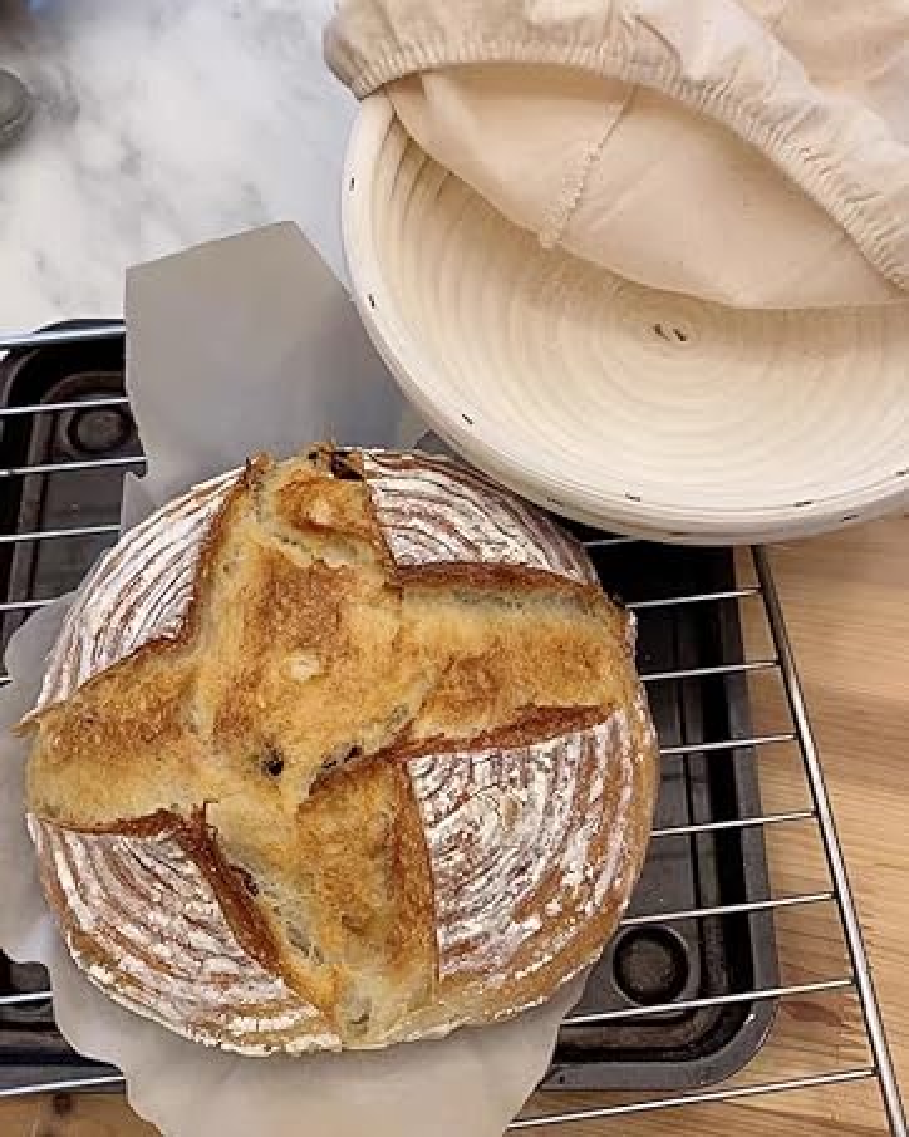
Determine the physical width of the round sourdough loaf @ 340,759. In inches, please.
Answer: 8.7 in
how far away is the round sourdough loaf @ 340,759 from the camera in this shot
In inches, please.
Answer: 34.1 in
